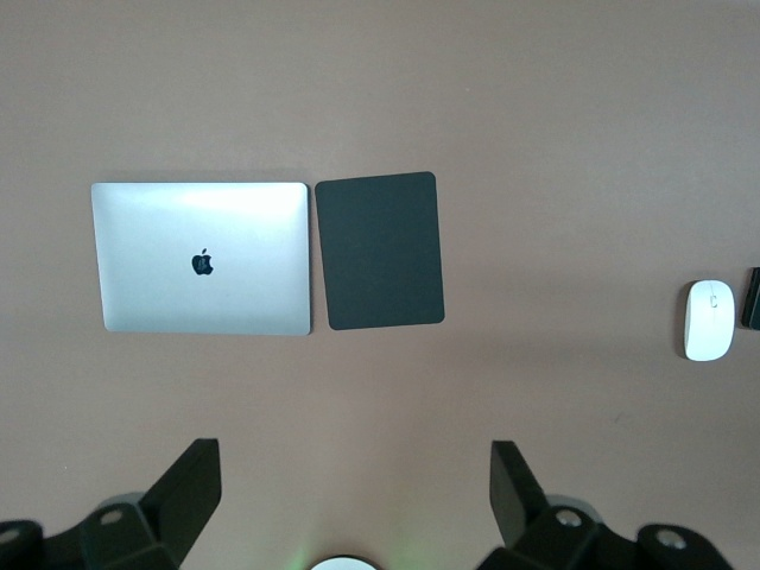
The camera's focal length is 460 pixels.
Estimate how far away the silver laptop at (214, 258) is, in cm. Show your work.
True size ≈ 30.4 cm
Opposite edges: (97, 258), (308, 258)
Apparent size = 308 - 97 = 211 px
Depth = focal length · true size / apparent size = 460 · 30.4 / 211 = 66.3 cm
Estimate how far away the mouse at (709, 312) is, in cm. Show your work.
True size ≈ 11.1 cm
Opposite edges: (709, 280), (709, 360)
Apparent size = 360 - 280 = 80 px
Depth = focal length · true size / apparent size = 460 · 11.1 / 80 = 63.8 cm
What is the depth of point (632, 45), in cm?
58.2
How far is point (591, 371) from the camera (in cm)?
65.4
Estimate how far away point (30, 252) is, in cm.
66.0
